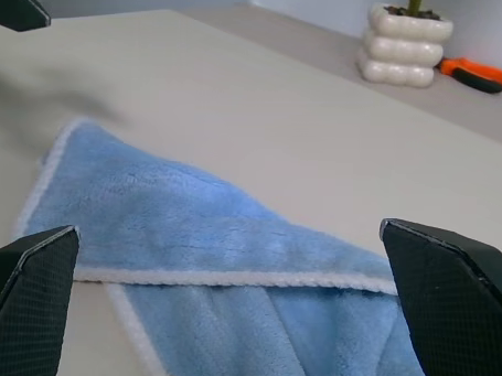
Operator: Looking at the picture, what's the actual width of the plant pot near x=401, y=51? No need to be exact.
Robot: Roughly 4 in.
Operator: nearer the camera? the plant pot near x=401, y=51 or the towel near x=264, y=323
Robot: The towel.
